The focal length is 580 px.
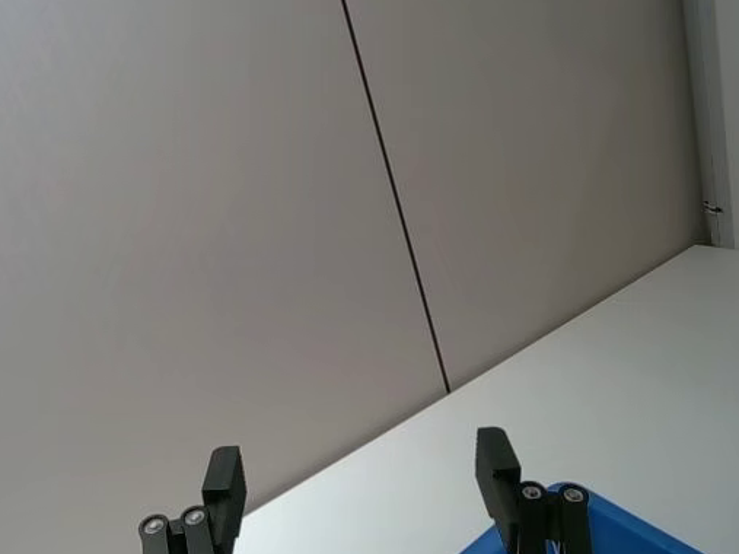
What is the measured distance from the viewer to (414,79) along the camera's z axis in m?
0.54

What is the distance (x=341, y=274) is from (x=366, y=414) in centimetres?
14.6

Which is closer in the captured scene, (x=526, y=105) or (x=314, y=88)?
(x=314, y=88)

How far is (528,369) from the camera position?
613mm

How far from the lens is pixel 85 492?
1.476 feet

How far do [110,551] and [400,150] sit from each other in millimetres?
431

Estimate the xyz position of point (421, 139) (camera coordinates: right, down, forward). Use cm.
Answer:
(5.0, -13.3, 55.3)

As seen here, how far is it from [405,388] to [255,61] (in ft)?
1.13

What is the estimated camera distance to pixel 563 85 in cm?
62.6

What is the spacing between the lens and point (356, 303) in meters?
0.55

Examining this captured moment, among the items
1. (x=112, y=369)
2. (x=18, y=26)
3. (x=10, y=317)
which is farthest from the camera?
(x=112, y=369)

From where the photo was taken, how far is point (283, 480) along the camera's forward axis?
0.54 meters

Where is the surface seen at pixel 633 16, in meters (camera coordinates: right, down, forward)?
(0.300, -0.297, 0.657)

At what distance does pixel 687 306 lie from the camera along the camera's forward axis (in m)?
0.65

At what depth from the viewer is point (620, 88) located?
668 mm

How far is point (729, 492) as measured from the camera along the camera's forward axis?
409 mm

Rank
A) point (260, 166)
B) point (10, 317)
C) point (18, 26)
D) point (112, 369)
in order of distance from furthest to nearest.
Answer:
point (260, 166)
point (112, 369)
point (10, 317)
point (18, 26)

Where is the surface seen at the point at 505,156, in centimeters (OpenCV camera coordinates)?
(14.1, -12.6, 60.5)

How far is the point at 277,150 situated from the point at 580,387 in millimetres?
362

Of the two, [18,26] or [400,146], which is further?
[400,146]

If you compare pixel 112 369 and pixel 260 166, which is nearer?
pixel 112 369

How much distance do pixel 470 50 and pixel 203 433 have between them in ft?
1.43

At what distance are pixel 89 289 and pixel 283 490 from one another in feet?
0.85
